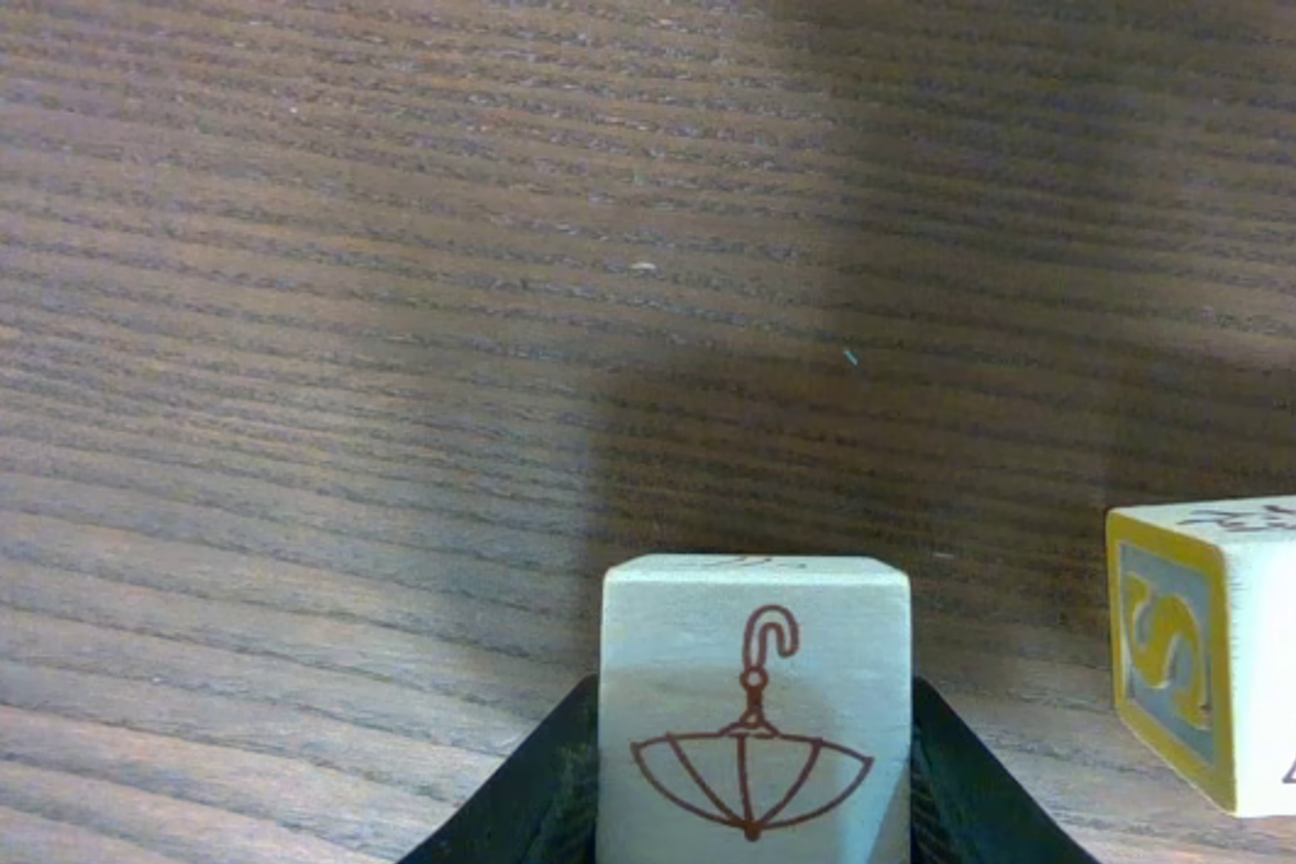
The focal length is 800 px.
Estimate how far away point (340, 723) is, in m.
0.115
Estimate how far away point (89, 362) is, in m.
0.114
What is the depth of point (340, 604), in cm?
11.4
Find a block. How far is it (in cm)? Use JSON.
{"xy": [757, 643], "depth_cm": 7.6}
